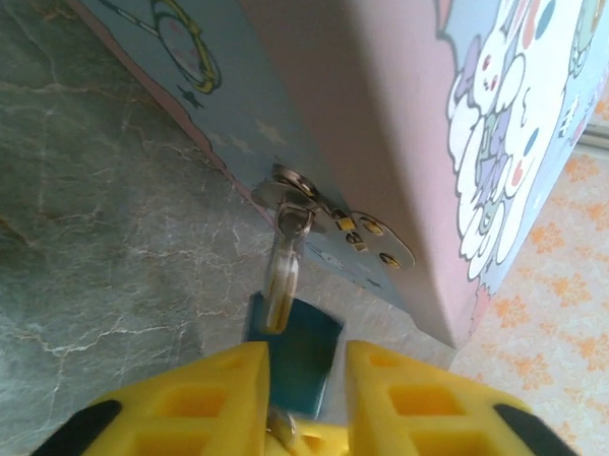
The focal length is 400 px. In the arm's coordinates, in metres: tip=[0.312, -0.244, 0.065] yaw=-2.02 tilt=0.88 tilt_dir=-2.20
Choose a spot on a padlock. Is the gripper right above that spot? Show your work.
Padlock: at (296, 332)
Where the gripper would land: (306, 361)
Gap right in the image ≈ 0.002 m
Gap up in the image ≈ 0.005 m
Image right, in the arm's axes = (cos(yaw), sin(yaw)) = (cos(-2.02), sin(-2.02)) = (-0.434, -0.901)
Image up, in the arm's axes = (-sin(yaw), cos(yaw)) = (0.901, -0.434)
Move = gap right · image right + gap up · image up = 0.002 · (-0.434, -0.901) + 0.005 · (0.901, -0.434) = (0.004, -0.004) m
Target = tip + move = (0.312, -0.244) + (0.004, -0.004) = (0.316, -0.248) m
Distance to move = √(0.004² + (-0.004)²) = 0.006 m
Lined up (within 0.02 m)? 0.006 < 0.02, so yes
